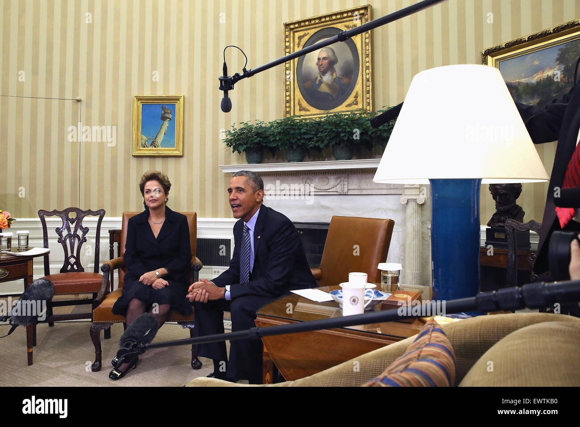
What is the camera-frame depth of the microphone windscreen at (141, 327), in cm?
189.6
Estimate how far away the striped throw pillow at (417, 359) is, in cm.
57.4
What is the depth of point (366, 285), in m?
2.107
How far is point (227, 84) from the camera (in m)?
2.324
